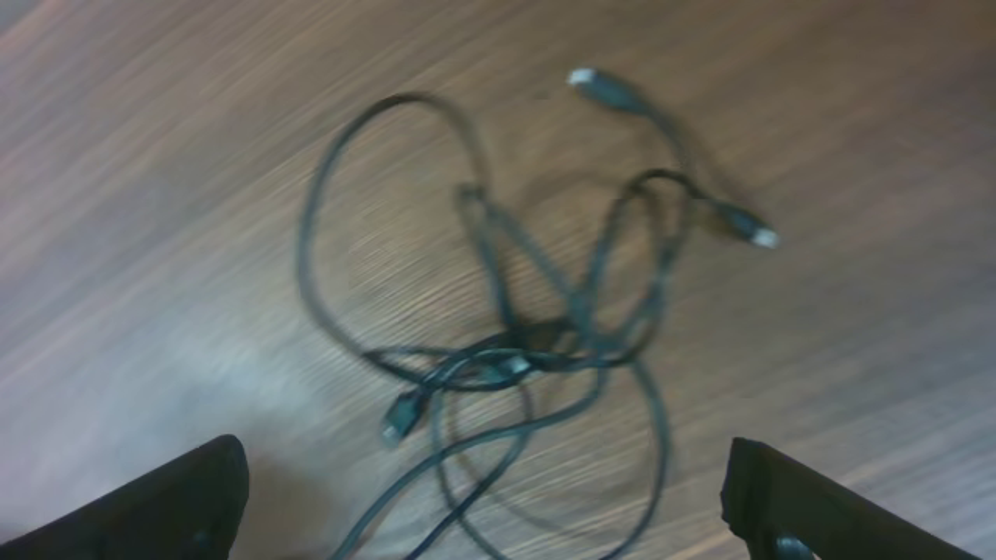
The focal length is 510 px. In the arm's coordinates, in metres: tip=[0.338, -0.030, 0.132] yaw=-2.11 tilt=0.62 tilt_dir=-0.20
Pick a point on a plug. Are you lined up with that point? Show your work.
Plug: pixel (406, 413)
Spot straight below the gripper: (566, 402)
Offset right in the picture ≈ -0.075 m
Offset up in the picture ≈ -0.007 m
Picture right, in the arm's axes = (cos(yaw), sin(yaw)) = (cos(-2.11), sin(-2.11)) = (-0.513, -0.858)
Picture up, in the arm's axes = (-sin(yaw), cos(yaw)) = (0.858, -0.513)
Move = offset right × picture right + offset up × picture up = -0.075 × (-0.513, -0.858) + (-0.007) × (0.858, -0.513) = (0.032, 0.068) m
New position = tip + move = (0.338, -0.030) + (0.032, 0.068) = (0.370, 0.038) m
Length of the move = √(0.032² + 0.068²) = 0.075 m
Lined up (within 0.02 m)? 0.075 ≥ 0.02, so no
